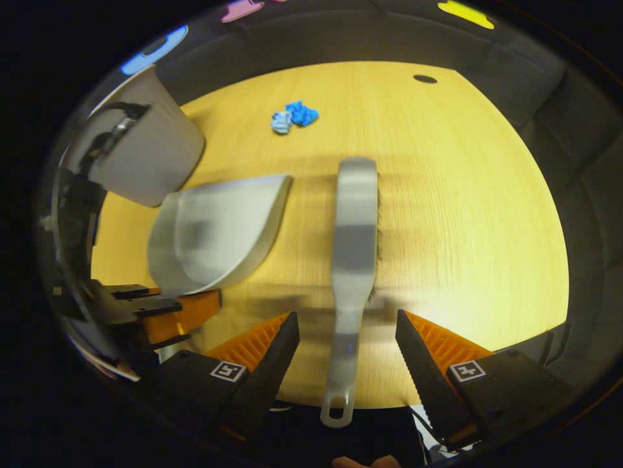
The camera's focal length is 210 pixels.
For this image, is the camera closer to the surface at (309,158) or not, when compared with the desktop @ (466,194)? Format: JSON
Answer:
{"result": false}
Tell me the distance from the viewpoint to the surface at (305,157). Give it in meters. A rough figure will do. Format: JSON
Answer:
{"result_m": 0.25}
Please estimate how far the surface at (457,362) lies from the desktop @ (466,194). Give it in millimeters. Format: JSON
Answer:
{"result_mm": 205}
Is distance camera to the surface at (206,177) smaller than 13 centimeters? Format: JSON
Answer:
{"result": false}
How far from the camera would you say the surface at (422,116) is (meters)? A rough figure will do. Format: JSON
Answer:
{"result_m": 0.23}
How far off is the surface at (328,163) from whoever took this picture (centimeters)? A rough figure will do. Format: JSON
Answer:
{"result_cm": 24}
